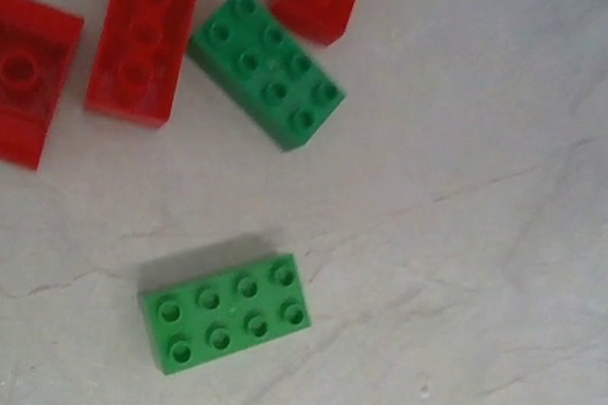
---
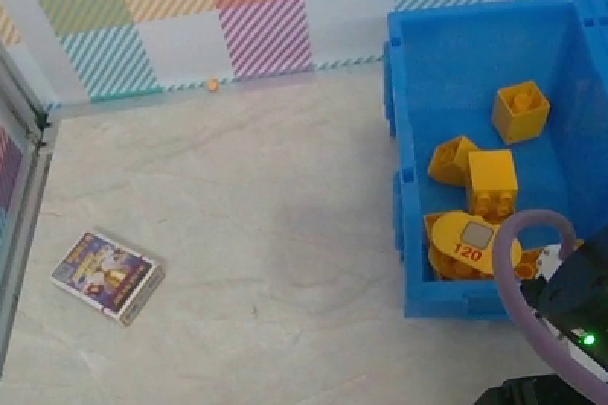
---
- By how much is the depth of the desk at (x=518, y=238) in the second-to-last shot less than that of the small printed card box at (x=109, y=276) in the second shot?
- 222 mm
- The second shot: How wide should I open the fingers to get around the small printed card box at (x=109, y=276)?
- around 61 mm
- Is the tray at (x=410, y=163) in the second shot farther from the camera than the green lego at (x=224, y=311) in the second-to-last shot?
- yes
